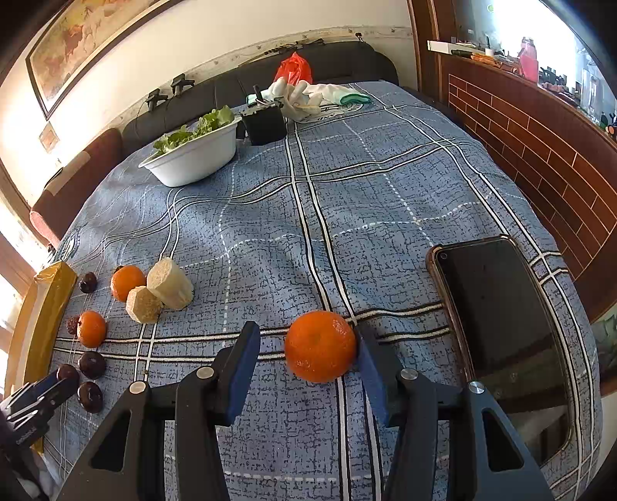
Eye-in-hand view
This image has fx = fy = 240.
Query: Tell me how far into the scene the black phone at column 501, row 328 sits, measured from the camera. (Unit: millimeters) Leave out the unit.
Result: 94
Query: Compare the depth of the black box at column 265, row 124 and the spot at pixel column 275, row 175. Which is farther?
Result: black box at column 265, row 124
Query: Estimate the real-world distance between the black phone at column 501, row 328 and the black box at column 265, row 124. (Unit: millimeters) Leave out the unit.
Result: 337
